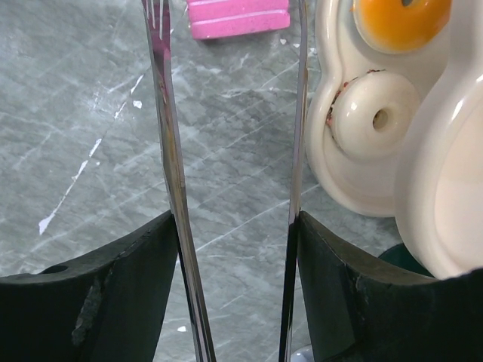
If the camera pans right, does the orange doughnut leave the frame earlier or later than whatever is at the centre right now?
later
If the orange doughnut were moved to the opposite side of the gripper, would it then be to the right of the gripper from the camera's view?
no
